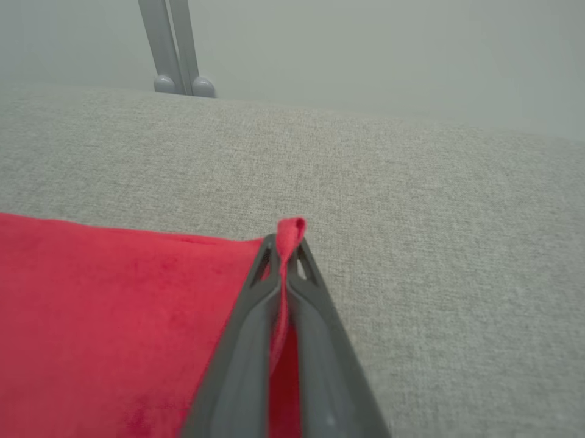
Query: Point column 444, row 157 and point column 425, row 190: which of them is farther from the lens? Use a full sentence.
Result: Between point column 444, row 157 and point column 425, row 190, the more distant from the lens is point column 444, row 157.
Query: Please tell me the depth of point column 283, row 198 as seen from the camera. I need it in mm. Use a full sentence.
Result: The z-distance from the camera to point column 283, row 198 is 164 millimetres.
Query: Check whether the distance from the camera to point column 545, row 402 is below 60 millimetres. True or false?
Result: False.
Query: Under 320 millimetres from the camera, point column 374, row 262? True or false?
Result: True.
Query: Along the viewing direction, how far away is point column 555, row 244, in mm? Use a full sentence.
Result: The estimated depth of point column 555, row 244 from the camera is 163 millimetres.
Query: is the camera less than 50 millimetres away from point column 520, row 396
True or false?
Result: False.
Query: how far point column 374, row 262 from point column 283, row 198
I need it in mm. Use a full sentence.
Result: The distance from point column 374, row 262 to point column 283, row 198 is 57 millimetres.
